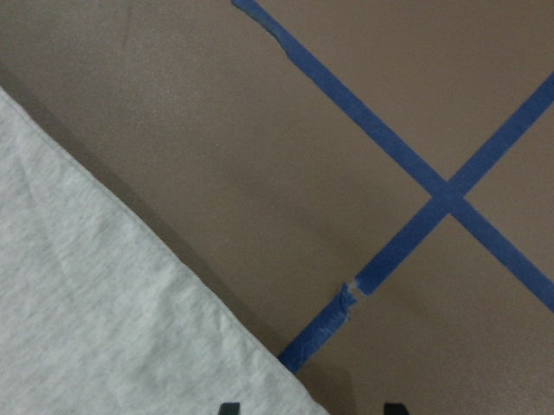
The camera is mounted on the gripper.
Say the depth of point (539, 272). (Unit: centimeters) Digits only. 17.8
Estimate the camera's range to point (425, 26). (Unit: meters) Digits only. 0.202
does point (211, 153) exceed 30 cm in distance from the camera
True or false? False
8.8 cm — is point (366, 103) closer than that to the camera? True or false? False
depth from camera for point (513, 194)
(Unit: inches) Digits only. 7.3
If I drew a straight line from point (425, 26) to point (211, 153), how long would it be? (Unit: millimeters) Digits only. 126
